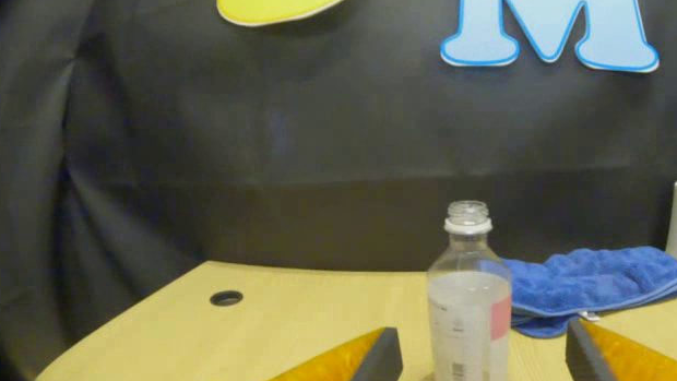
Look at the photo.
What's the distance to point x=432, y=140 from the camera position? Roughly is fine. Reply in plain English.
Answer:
Measured from the camera, point x=432, y=140 is 19 in away.
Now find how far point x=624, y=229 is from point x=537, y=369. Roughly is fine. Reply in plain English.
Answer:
distance from point x=537, y=369 to point x=624, y=229 is roughly 14 in
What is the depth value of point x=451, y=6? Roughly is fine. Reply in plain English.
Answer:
From the look of it, point x=451, y=6 is 17 in from the camera.
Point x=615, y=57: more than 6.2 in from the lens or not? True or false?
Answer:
True
